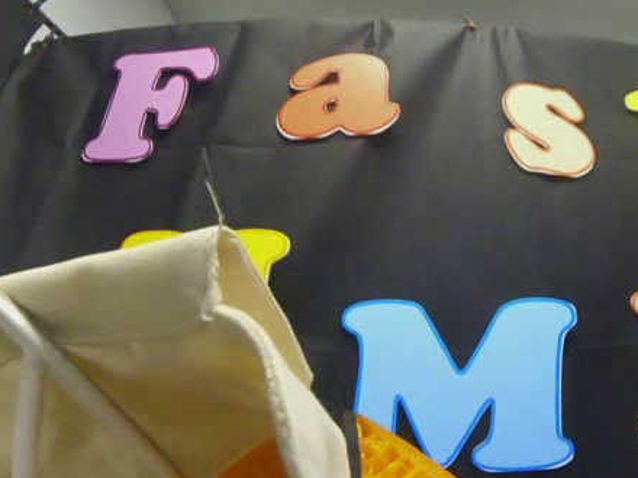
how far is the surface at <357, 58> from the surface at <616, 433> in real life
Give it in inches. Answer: around 38.3 in
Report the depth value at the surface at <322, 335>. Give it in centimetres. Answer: around 71.2 cm
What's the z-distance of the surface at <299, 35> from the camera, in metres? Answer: around 1.026 m
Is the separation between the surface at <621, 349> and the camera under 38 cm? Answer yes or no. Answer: no
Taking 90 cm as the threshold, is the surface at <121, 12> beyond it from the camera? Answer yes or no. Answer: yes
